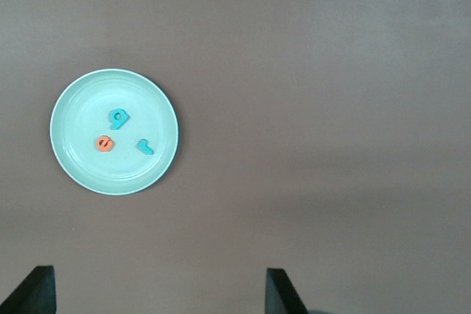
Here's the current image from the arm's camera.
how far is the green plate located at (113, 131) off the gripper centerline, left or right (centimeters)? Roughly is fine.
left: 10 centimeters

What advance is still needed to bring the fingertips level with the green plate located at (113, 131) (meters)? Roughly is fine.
approximately 0.42 meters

